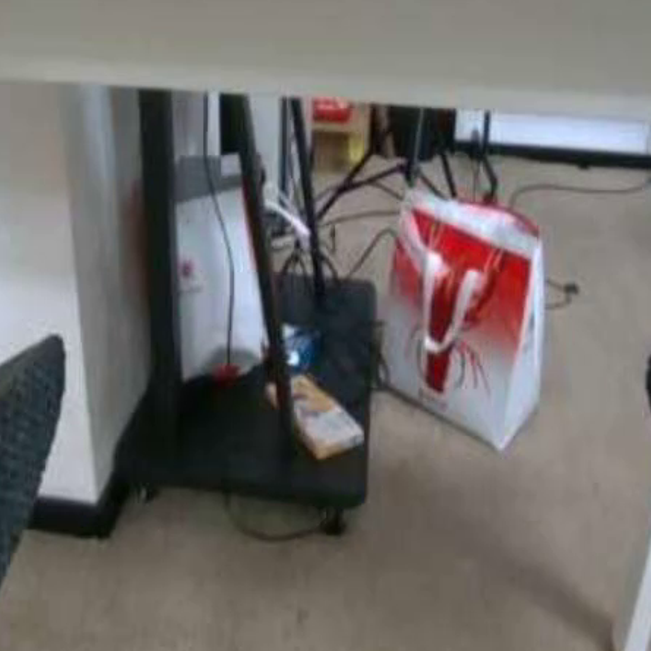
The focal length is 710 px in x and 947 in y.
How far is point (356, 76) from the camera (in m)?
0.306
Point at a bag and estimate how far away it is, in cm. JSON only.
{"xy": [464, 313], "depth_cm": 137.1}
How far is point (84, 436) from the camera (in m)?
1.085
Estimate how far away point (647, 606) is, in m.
0.949
